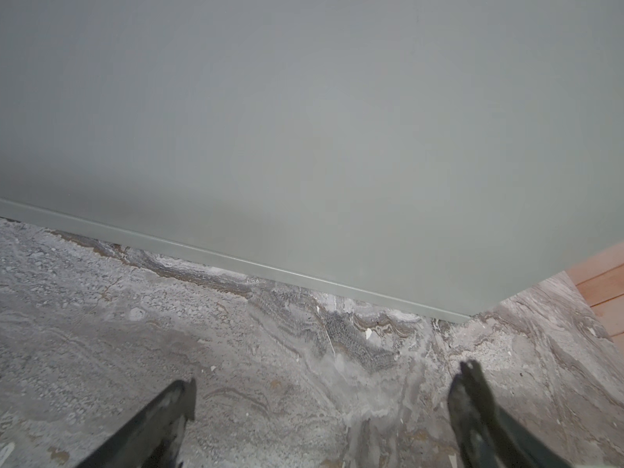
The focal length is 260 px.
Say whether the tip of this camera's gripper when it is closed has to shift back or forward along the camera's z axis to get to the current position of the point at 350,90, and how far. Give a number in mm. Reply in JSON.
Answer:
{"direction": "forward", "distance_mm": 45}

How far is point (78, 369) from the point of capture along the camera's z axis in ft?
0.568

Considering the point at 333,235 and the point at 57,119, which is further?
the point at 333,235

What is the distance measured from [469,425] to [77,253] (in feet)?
0.902

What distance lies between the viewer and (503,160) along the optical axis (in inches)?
6.57

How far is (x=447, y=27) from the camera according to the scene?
0.388ft

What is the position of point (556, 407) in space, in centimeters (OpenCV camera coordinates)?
(32.9, 21.8, 33.9)

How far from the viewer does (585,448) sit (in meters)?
0.319

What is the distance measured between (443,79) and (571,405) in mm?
477

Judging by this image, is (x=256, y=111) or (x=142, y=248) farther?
(x=142, y=248)

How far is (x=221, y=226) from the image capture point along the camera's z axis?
21.6 centimetres

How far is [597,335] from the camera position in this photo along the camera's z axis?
508mm

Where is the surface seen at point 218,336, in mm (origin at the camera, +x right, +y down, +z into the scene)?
(-78, 81, 219)

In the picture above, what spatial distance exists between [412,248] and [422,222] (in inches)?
1.29

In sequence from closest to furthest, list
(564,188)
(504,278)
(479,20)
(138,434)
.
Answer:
(138,434) < (479,20) < (564,188) < (504,278)

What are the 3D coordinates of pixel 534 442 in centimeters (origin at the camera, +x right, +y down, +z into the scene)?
(5.7, 5.0, 6.5)

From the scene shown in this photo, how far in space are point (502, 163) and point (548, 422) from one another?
0.350 meters

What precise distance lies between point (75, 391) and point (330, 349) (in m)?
0.190

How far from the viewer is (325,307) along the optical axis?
279mm

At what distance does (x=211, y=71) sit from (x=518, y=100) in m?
0.160

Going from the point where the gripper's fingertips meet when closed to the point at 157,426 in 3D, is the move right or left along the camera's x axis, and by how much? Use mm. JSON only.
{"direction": "left", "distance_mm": 47}

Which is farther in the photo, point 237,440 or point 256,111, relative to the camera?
point 237,440

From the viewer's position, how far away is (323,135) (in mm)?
157

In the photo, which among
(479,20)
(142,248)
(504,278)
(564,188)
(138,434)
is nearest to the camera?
(138,434)

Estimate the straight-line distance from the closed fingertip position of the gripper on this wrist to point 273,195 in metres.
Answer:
0.129

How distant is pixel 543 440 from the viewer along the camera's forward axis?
298 millimetres

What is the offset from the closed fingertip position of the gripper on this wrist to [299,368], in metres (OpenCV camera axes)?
(-0.012, 0.059, 0.139)
